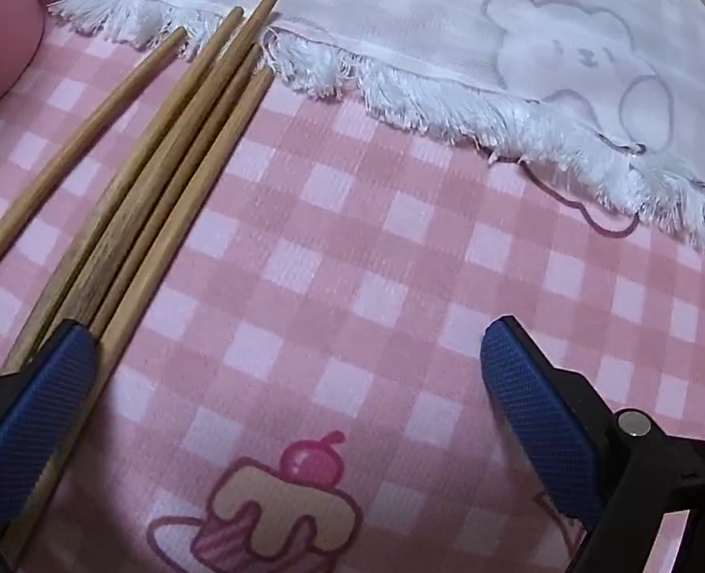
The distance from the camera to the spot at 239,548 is 107 mm.
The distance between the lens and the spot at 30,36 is 133 mm.
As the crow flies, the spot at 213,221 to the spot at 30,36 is 108 mm.
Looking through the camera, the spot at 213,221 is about 129 mm away.
